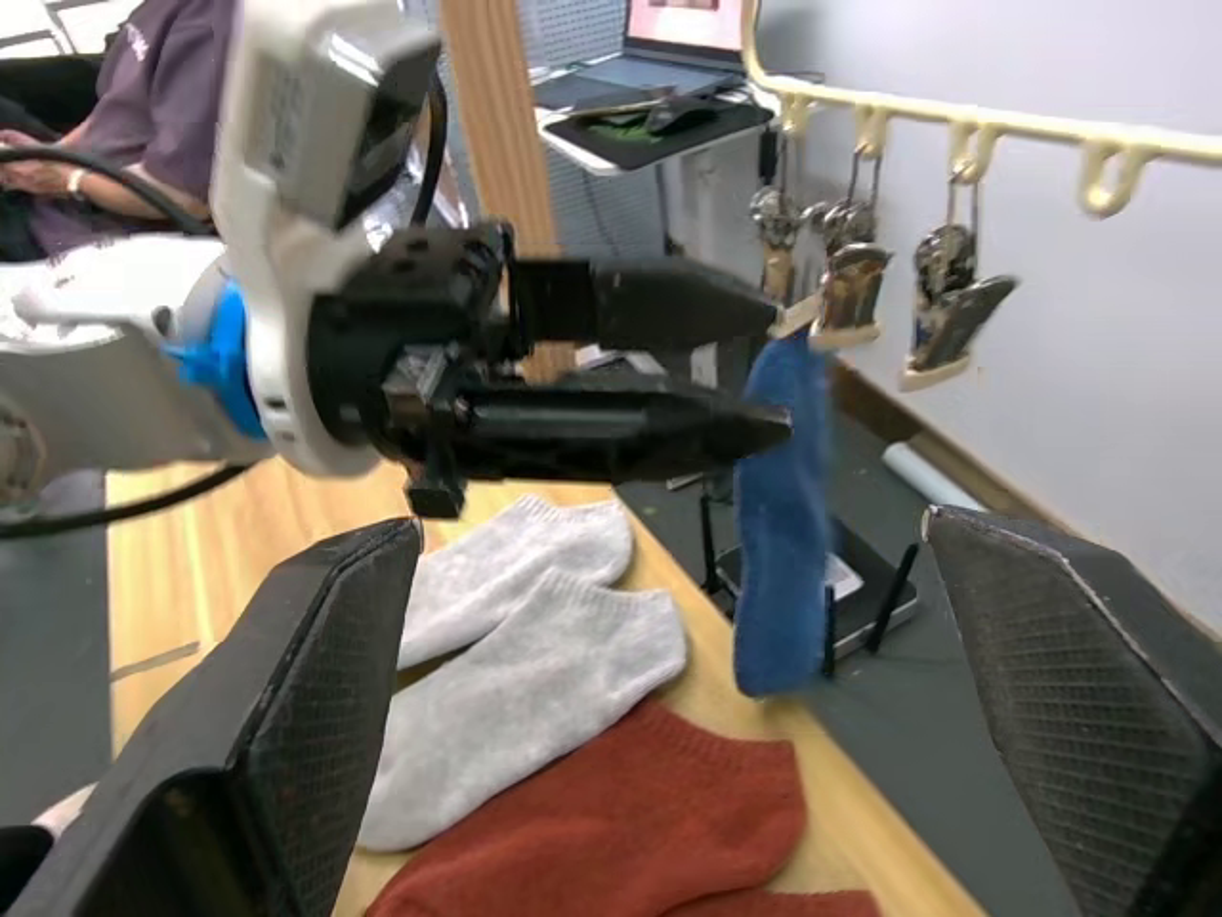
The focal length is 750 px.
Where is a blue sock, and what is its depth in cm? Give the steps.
Position in the image: (766, 635)
Edges: (737, 514), (825, 515)
Size in the image = √((825 − 737)² + (515 − 514)²) = 88 px
True size ≈ 3.4 cm
Depth = focal length × true size / size in the image = 750 × 3.4 / 88 = 29.0 cm
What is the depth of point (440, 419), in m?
0.17
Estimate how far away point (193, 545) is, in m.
0.47
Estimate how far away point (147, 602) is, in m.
0.44
